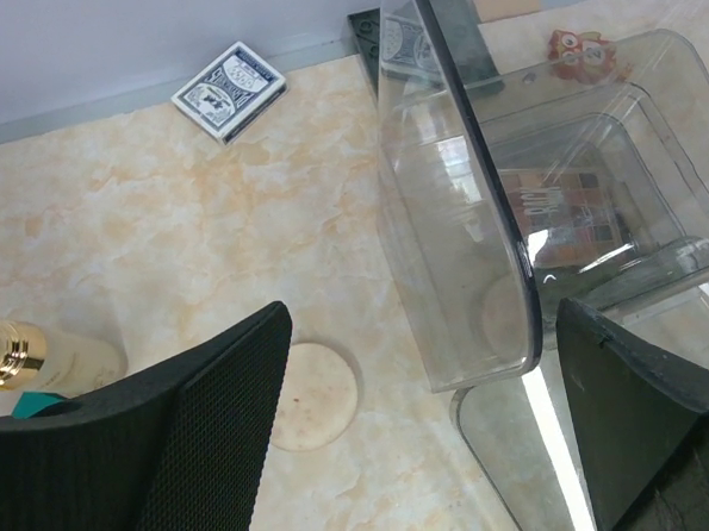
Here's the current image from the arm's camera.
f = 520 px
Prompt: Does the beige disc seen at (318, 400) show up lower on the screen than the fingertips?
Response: Yes

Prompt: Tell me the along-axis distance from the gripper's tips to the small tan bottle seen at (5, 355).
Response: 6.0 centimeters

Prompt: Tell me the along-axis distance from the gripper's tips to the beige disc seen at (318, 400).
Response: 9.3 centimeters

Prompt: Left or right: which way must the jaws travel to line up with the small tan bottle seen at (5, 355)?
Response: Left

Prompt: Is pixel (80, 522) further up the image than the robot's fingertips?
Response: No

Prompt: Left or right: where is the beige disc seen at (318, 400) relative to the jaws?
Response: Left

